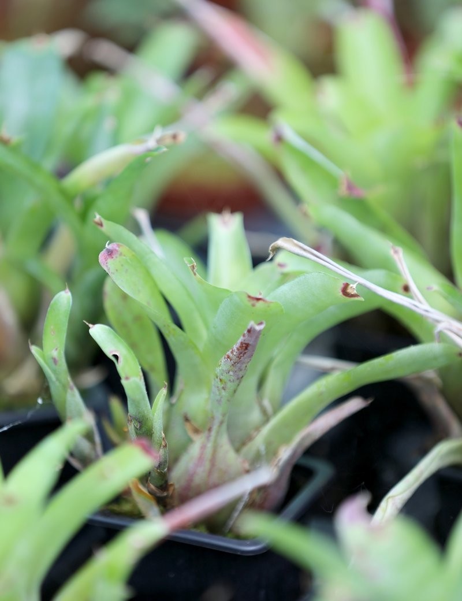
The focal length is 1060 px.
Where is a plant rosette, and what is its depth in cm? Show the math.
Position in the image: (215, 360)
Opposite edges: (44, 333), (452, 360)
Span in pixels = √((452 - 44)² + (360 - 333)²) = 409 px
Actual span ≈ 13.4 cm
Distance from the camera = focal length · actual span / span in pixels = 1060 · 13.4 / 409 = 34.7 cm
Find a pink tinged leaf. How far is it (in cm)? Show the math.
Position in the image: (214, 440)
Opposite edges: (193, 496), (252, 321)
Span in pixels = √((252 - 193)² + (496 - 321)²) = 185 px
Actual span ≈ 6.0 cm
Distance from the camera = focal length · actual span / span in pixels = 1060 · 6.0 / 185 = 34.4 cm
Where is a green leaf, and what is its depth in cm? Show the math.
Position in the image: (342, 388)
Opposite edges: (241, 451), (448, 344)
Span in pixels = √((448 - 241)² + (451 - 344)²) = 233 px
Actual span ≈ 7.6 cm
Distance from the camera = focal length · actual span / span in pixels = 1060 · 7.6 / 233 = 34.6 cm
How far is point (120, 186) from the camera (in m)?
0.381
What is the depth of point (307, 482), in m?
0.373
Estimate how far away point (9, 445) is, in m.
0.398
